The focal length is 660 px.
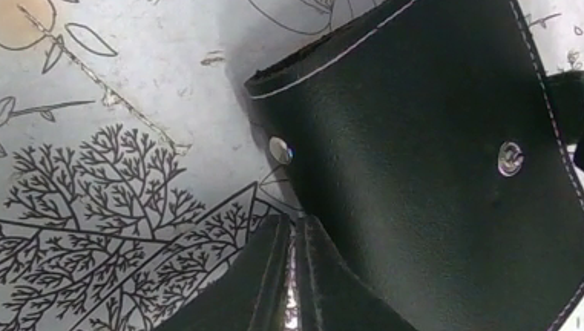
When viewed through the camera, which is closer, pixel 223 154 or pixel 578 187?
pixel 223 154

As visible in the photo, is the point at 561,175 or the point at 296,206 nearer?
the point at 296,206

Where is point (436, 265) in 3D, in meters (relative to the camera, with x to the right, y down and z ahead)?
(0.034, 0.024, 0.157)

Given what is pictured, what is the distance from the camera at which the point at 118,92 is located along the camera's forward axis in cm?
13.1

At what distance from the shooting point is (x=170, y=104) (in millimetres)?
137

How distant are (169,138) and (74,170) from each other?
20mm

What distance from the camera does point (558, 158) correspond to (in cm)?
17.5

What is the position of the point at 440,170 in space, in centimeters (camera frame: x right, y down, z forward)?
(3.5, 0.1, 15.4)

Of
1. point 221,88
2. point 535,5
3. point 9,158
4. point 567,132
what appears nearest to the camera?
point 9,158

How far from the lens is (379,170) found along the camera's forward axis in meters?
0.145

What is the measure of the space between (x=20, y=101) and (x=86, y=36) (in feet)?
0.058

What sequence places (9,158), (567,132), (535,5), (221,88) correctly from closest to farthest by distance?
(9,158) < (221,88) < (567,132) < (535,5)

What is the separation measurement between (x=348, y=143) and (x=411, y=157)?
18 mm

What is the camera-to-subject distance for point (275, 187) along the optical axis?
0.499 ft

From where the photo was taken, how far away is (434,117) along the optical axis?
15.2 cm

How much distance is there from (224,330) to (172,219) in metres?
0.058

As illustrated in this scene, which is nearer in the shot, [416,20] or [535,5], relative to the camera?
[416,20]

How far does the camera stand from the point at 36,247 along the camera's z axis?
0.125 metres

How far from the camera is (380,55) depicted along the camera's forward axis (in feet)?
0.467

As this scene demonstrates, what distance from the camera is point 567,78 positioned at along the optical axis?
0.170 meters

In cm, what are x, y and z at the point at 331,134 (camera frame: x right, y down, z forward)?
(0.8, -0.7, 13.9)

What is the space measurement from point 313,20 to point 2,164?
2.92 inches
